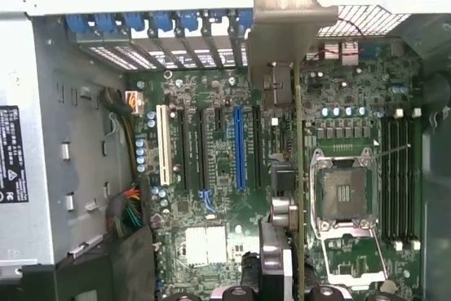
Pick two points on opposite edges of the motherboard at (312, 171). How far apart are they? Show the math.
Physical size ≈ 31.5 cm
Edges: (139, 173), (419, 170)
Size in the image = sqrt((419 - 139)^2 + (173 - 170)^2) = 280 px
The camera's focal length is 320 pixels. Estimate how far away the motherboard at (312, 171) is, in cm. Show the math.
Depth = focal length * physical size / size in the image = 320 * 31.5 / 280 = 36.0 cm
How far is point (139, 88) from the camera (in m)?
0.349
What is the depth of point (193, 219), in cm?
36.1
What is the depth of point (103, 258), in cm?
24.4
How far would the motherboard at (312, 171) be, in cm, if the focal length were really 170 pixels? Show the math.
Depth = focal length * physical size / size in the image = 170 * 31.5 / 280 = 19.1 cm
